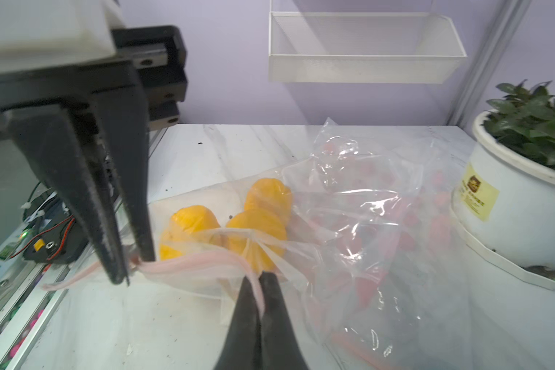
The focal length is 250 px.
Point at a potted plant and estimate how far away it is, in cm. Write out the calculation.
Location: (532, 204)
Edges: (532, 87), (532, 265)
Size in pixels = 265 - 87 = 178 px
Real size ≈ 20.3 cm
Depth = focal length · real size / size in pixels = 250 · 20.3 / 178 = 28.5 cm
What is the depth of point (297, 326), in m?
0.267
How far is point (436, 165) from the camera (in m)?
0.479
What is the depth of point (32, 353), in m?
0.250
